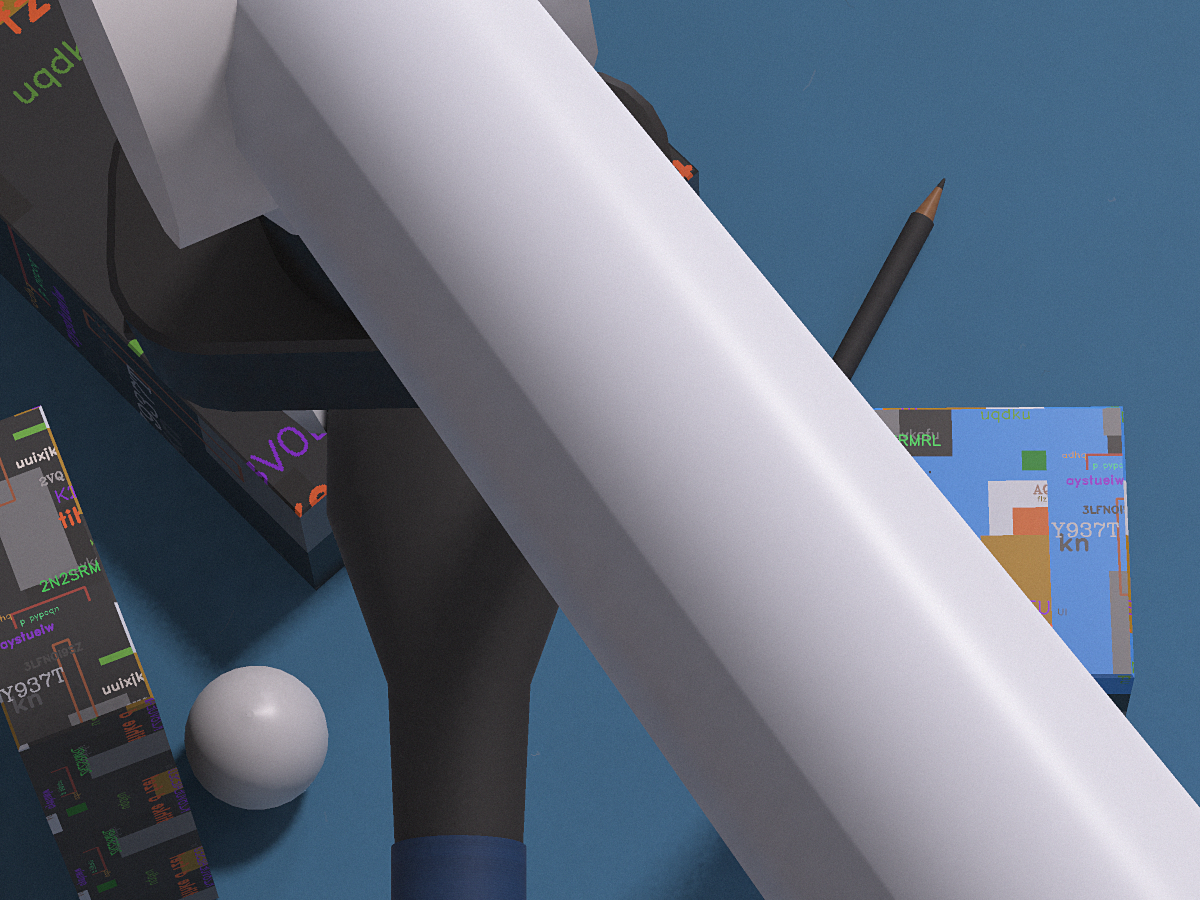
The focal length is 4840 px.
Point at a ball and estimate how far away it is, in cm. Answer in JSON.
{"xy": [256, 737], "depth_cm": 142.3}
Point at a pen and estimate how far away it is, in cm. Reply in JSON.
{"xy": [887, 284], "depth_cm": 151.1}
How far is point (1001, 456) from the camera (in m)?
1.26
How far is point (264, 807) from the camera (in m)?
1.44
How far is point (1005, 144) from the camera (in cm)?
153.7
